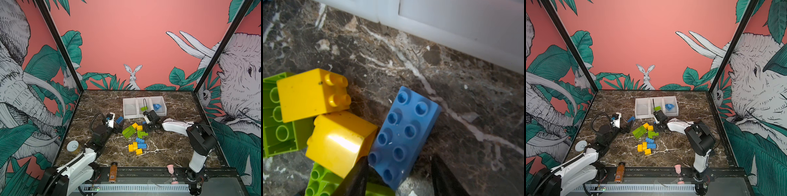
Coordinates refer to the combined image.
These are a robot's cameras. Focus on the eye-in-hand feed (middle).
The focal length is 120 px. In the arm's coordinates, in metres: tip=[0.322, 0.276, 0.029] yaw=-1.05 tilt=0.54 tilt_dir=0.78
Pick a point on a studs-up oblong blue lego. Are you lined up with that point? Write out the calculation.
Studs-up oblong blue lego: pixel (403, 131)
Where the gripper would land: (397, 162)
Error right in the picture: about 0.005 m
Error up in the picture: about 0.026 m
Picture right, in the arm's axes = (cos(yaw), sin(yaw)) = (cos(-1.05), sin(-1.05)) = (0.498, -0.867)
Picture up, in the arm's axes = (-sin(yaw), cos(yaw)) = (0.867, 0.498)
Move = error right * picture right + error up * picture up = 0.005 * (0.498, -0.867) + 0.026 * (0.867, 0.498) = (0.025, 0.009) m
New position = tip + move = (0.322, 0.276) + (0.025, 0.009) = (0.347, 0.285) m
Length of the move = sqrt(0.025^2 + 0.009^2) = 0.027 m
Lined up (within 0.02 m)? 0.027 >= 0.02, so no
